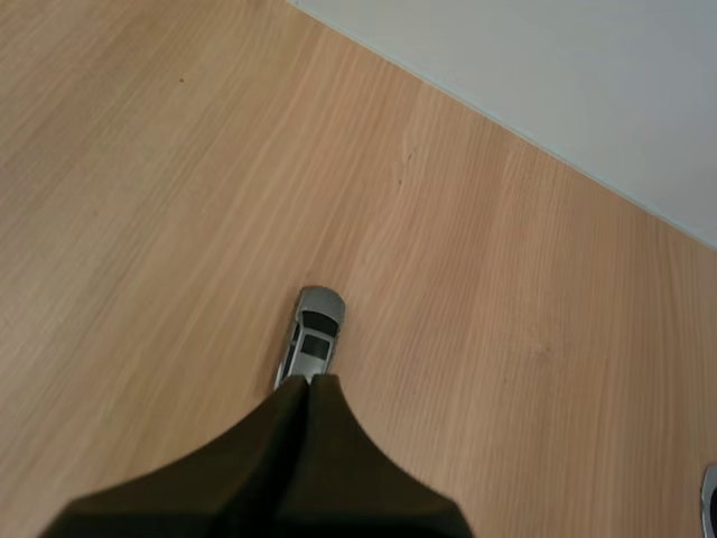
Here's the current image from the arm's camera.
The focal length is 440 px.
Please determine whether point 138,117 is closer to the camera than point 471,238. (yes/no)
Yes
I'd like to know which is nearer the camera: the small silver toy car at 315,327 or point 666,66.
small silver toy car at 315,327
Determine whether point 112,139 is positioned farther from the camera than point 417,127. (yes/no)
No
